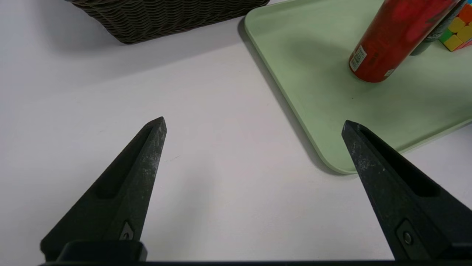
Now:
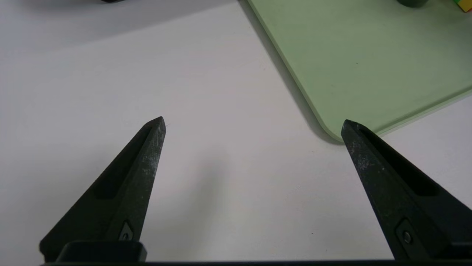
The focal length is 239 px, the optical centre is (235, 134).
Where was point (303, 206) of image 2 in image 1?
[305, 234]
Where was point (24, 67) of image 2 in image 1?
[51, 103]
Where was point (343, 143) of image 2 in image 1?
[341, 174]
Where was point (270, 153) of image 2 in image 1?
[274, 184]
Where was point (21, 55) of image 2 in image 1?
[49, 91]
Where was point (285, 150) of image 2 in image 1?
[288, 180]
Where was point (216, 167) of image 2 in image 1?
[223, 197]
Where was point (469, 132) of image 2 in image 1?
[461, 163]
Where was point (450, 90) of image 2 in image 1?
[440, 123]
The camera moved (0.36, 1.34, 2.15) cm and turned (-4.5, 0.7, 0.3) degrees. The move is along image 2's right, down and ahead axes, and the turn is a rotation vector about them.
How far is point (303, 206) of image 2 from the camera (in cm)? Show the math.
Same point in image 1: (305, 234)
Lens distortion: small
With the camera's turn undone = (305, 234) rotated by (4.5, -0.7, -0.3) degrees = (300, 212)
Parallax in y = 212 - 206 = 6 px, too small to triangulate
Depth: about 22.1 cm
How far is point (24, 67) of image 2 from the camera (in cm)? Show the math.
Same point in image 1: (51, 103)
Lens distortion: small
With the camera's turn undone = (51, 103) rotated by (4.5, -0.7, -0.3) degrees = (44, 84)
Parallax in x = 44 - 24 = 20 px
Pixels from centre = 44 - 235 = -191 px
Depth = (focal length * move right - pixels from centre * move ahead) / parallax = (239 * 0.36 - (-191) * 2.15) / 20 = (86.04 - (-410.65)) / 20 = 496.69 / 20 = 24.8 cm
